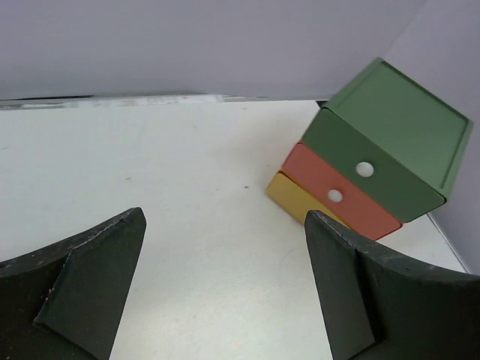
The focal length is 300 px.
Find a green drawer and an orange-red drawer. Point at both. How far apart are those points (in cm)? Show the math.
Green drawer: pixel (394, 187), depth ≈ 37.6 cm
Orange-red drawer: pixel (304, 166), depth ≈ 45.5 cm
Difference in the image plane ≈ 10.2 cm
Depth difference = 45.5 − 37.6 = 7.9 cm
Distance = √(difference in the image plane² + depth difference²) = √(10.2² + 7.9²) = 12.9 cm
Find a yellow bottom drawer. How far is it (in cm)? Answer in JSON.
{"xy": [283, 191], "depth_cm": 51.8}
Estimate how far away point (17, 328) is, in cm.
6.6
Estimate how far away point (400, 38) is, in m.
0.703
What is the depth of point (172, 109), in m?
0.601
